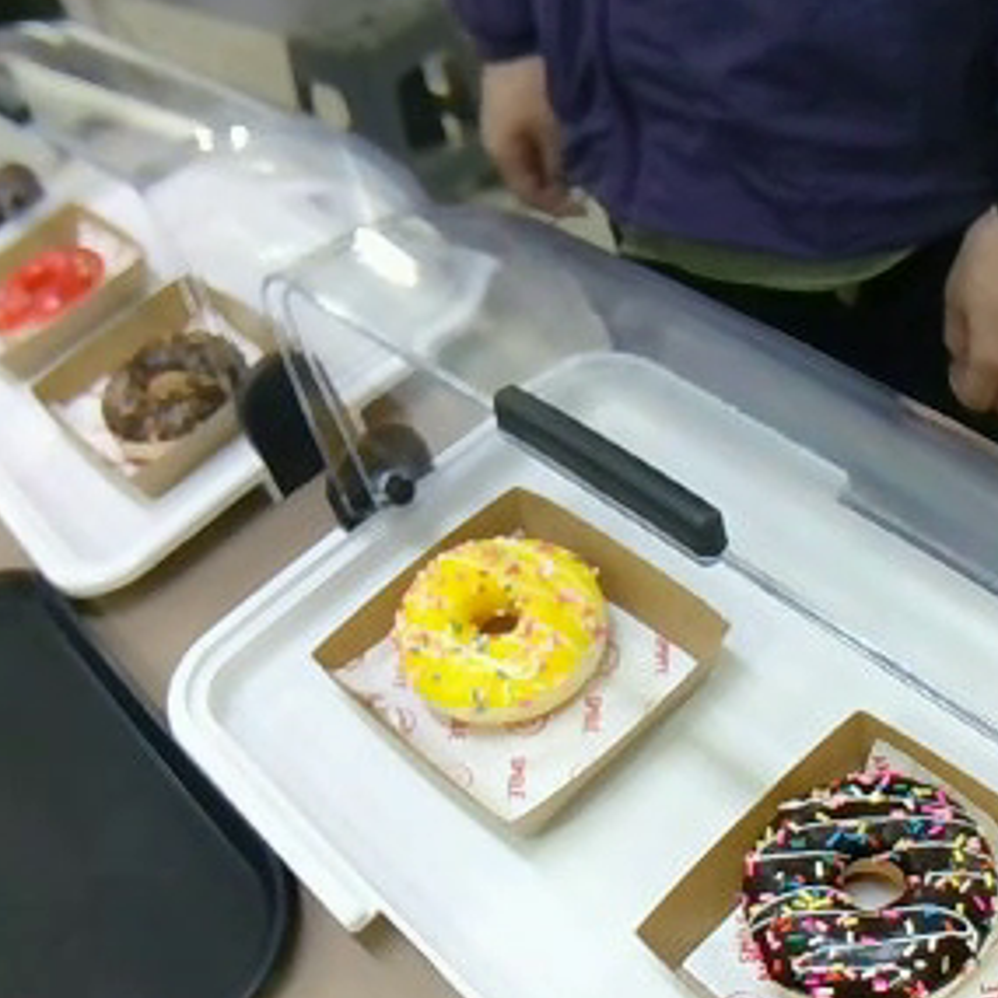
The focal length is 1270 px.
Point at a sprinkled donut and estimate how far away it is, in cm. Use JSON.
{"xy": [880, 824], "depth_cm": 45.6}
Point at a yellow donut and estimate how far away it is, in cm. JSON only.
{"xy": [499, 625], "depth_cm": 56.0}
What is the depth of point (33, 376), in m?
0.771
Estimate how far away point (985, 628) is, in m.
0.540
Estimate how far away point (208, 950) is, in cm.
51.8
